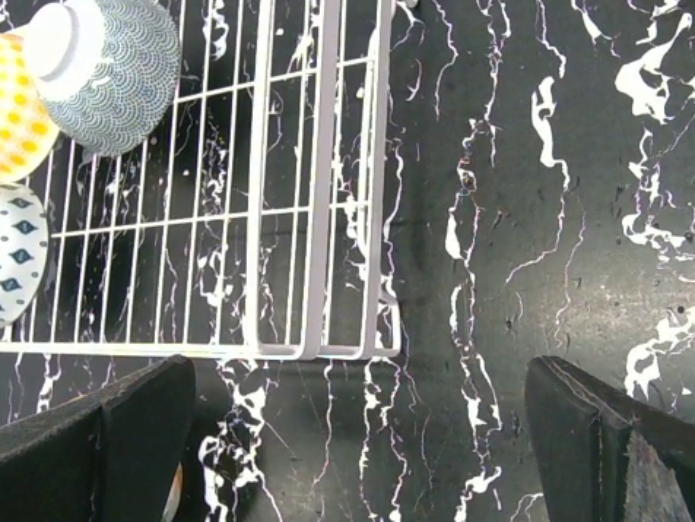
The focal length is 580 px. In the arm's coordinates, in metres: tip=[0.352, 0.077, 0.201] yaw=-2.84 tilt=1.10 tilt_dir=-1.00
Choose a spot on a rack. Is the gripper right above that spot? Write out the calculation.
Rack: at (225, 240)
Spot straight below the gripper: (526, 378)
Gap right in the picture ≈ -0.210 m
Gap up in the picture ≈ 0.101 m
Picture right, in the arm's axes = (cos(yaw), sin(yaw)) = (cos(-2.84), sin(-2.84)) = (-0.955, -0.297)
Picture up, in the arm's axes = (-sin(yaw), cos(yaw)) = (0.297, -0.955)
Move = gap right × picture right + gap up × picture up = -0.210 × (-0.955, -0.297) + 0.101 × (0.297, -0.955) = (0.231, -0.034) m
New position = tip + move = (0.352, 0.077) + (0.231, -0.034) = (0.583, 0.043) m
Distance to move = √(0.231² + (-0.034)²) = 0.233 m
Lined up (within 0.02 m)? 0.233 ≥ 0.02, so no
